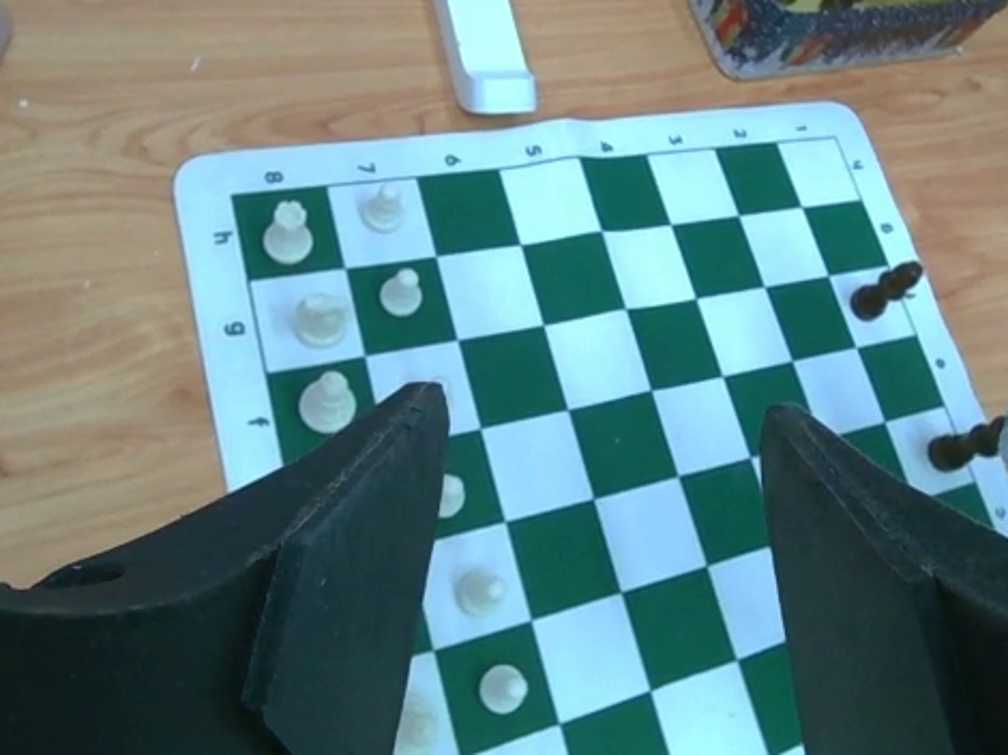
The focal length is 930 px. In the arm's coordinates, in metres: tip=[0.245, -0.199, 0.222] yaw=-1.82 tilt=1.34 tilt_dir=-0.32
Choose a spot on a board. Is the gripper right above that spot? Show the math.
Board: at (644, 252)
Going straight down, the gripper lands at: (410, 599)
Offset right in the picture ≈ 0.085 m
Offset up in the picture ≈ 0.156 m
Picture right, in the arm's axes = (cos(yaw), sin(yaw)) = (cos(-1.82), sin(-1.82)) = (-0.247, -0.969)
Picture up, in the arm's axes = (-sin(yaw), cos(yaw)) = (0.969, -0.247)
Move = offset right · picture right + offset up · picture up = 0.085 · (-0.247, -0.969) + 0.156 · (0.969, -0.247) = (0.130, -0.121) m
Target = tip + move = (0.245, -0.199) + (0.130, -0.121) = (0.375, -0.320) m
Distance to move = √(0.130² + (-0.121)²) = 0.178 m
Lined up (within 0.02 m)? 0.178 ≥ 0.02, so no
